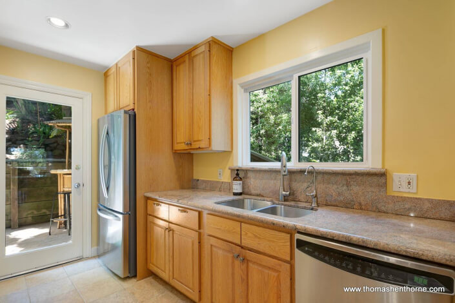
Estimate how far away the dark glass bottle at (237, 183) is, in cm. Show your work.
Opposite edges: (237, 169), (237, 195)
Real span: about 25.7 cm
Span in pixels = 195 - 169 = 26 px
Focal length: about 230 px
Depth = focal length * real span / span in pixels = 230 * 25.7 / 26 = 227.3 cm
